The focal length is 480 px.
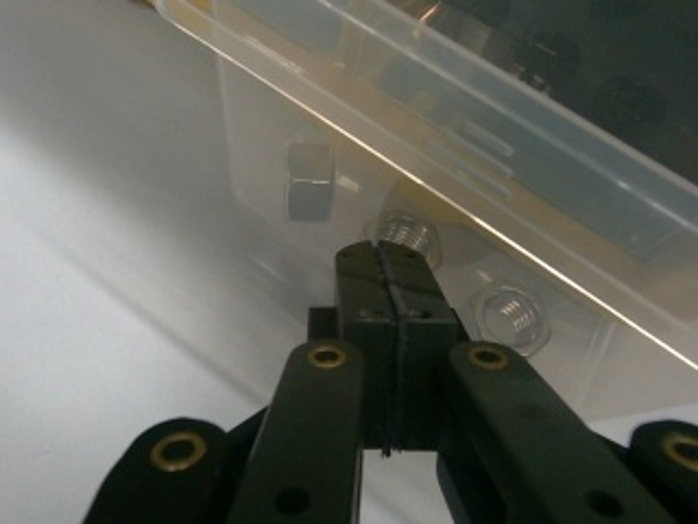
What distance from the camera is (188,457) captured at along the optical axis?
0.060 meters

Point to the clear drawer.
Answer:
[524, 217]

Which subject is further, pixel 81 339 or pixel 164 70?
pixel 164 70

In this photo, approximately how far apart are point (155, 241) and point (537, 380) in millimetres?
129

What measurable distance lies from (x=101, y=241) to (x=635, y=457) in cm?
15.3

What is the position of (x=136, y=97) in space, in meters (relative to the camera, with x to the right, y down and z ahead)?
(-0.083, -0.065, 0.182)

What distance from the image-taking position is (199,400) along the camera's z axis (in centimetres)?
13.6

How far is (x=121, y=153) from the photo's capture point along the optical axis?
0.169m

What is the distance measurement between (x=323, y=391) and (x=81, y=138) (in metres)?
0.154

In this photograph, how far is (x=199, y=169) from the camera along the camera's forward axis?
0.172 m

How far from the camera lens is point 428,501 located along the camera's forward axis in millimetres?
135

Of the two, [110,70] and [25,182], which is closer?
[25,182]

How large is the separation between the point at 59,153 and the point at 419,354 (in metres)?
0.153

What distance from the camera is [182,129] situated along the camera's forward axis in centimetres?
17.9

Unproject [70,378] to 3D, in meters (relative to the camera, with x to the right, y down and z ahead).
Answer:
(-0.079, 0.033, 0.132)

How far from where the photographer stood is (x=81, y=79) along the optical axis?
0.596ft

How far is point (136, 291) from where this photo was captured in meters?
0.147

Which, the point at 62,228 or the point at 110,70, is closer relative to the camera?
the point at 62,228
